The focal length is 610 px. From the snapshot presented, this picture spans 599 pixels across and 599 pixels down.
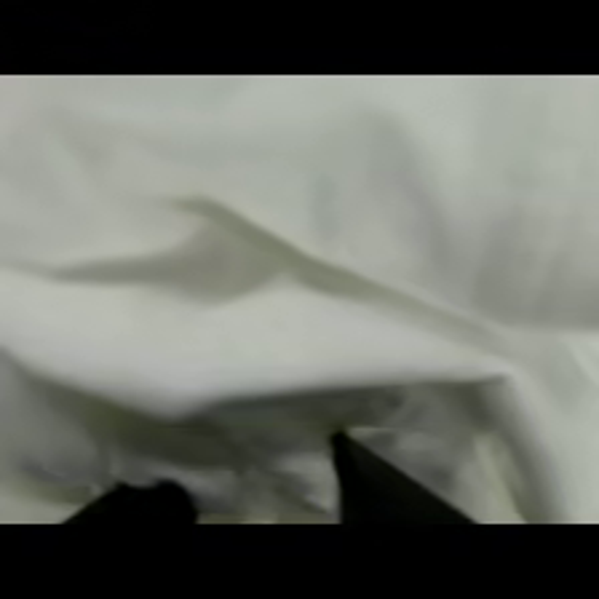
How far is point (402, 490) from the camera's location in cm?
15.0
